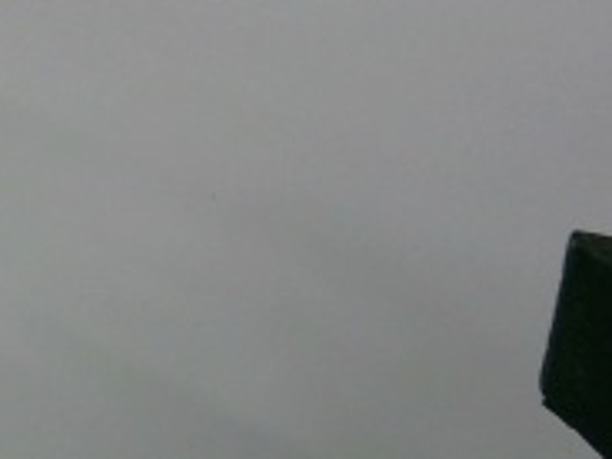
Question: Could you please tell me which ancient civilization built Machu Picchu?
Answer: Machu Picchu was built by the Inca civilization in the fifteenth century.

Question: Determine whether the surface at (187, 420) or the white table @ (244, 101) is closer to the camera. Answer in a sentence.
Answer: In the comparison between the surface at (187, 420) and the white table @ (244, 101), the closer to the camera is the surface at (187, 420).

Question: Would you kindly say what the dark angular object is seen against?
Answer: A plain, pale grey surface.

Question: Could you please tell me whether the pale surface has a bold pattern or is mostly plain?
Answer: It is mostly plain, with only faint, soft shading across it.

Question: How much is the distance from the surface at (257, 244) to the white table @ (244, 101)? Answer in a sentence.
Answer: A string stretched from the surface at (257, 244) to the white table @ (244, 101) would measure 0.068 m.

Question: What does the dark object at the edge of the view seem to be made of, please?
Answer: Possibly dark plastic or rubber, though it's hard to tell.

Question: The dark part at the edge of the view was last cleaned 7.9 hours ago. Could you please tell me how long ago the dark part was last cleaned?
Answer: It was last cleaned 7.9 hours ago.

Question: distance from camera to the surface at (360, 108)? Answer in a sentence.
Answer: The range from the camera to the surface at (360, 108) is 0.264 m.

